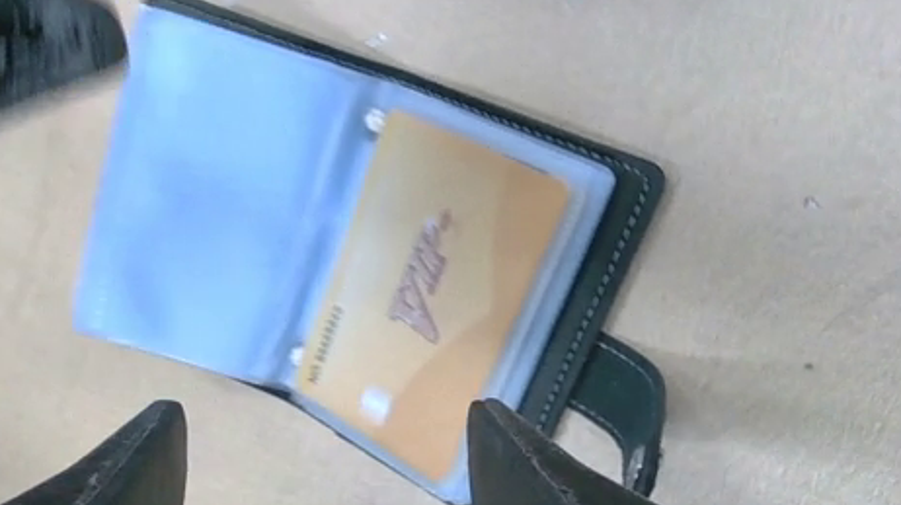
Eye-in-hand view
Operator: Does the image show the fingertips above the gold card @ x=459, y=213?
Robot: no
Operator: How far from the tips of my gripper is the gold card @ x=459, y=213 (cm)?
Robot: 8.5
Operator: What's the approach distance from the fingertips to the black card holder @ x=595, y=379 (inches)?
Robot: 1.5
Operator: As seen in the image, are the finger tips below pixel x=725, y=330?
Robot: yes
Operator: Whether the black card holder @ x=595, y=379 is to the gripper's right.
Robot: yes
